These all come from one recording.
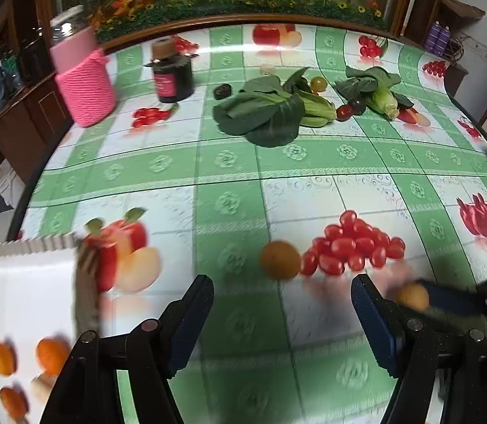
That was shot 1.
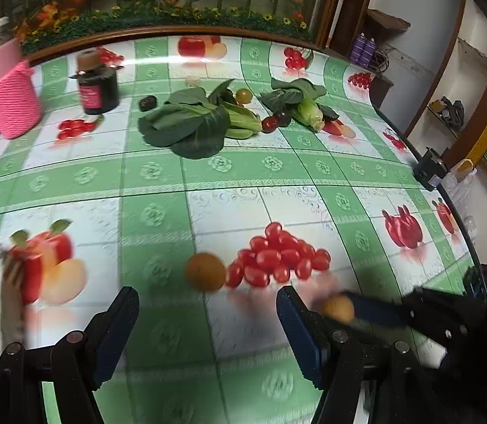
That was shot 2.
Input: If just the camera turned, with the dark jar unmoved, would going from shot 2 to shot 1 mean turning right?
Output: No
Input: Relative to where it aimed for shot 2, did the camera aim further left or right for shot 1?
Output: Left
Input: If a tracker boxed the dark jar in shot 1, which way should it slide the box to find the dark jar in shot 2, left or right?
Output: Left
